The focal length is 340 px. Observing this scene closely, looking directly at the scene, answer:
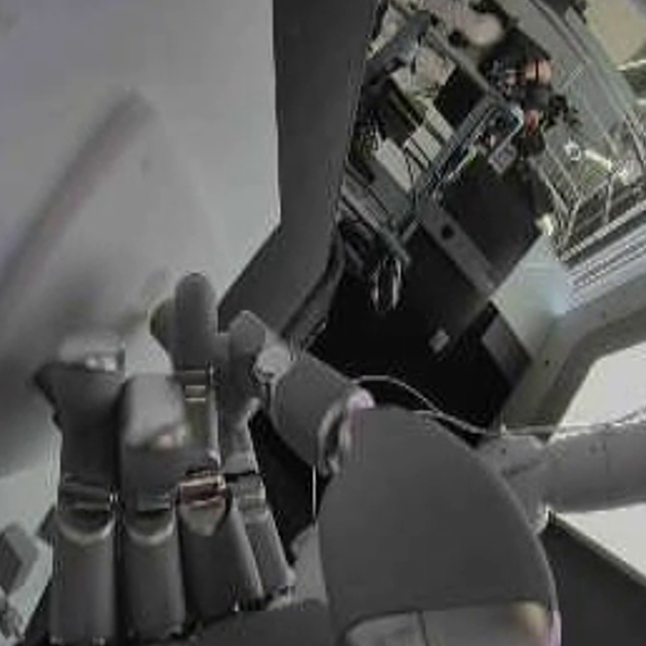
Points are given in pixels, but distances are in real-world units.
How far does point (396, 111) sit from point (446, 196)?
1.032 feet

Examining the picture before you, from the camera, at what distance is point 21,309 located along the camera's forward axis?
2.65 inches

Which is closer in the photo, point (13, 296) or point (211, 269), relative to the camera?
point (13, 296)

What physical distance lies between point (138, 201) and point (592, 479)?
48.1 centimetres

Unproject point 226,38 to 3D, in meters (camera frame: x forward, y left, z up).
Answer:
(0.086, 0.026, 0.067)

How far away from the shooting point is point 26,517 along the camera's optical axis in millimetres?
107

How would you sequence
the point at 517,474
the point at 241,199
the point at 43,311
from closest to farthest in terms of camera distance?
1. the point at 43,311
2. the point at 241,199
3. the point at 517,474

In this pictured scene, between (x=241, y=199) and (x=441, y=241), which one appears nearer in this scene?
(x=241, y=199)

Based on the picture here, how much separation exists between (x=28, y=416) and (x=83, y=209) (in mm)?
64

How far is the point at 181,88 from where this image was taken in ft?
0.271

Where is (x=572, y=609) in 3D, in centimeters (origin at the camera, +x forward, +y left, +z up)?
(129.5, -144.1, -117.4)

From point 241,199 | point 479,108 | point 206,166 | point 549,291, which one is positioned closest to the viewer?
point 206,166

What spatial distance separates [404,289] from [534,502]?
0.856 meters

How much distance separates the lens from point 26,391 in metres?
0.080

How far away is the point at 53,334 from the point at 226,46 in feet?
0.281

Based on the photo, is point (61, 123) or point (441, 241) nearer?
point (61, 123)

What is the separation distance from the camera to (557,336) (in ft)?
10.863

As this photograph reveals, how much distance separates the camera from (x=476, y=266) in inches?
42.39

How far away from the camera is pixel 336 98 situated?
0.192 meters

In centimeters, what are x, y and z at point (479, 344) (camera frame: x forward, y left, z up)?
(359.5, -175.4, -13.8)

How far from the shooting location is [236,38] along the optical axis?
0.089m

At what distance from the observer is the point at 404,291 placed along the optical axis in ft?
3.902

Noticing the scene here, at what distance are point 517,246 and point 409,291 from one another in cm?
39.7
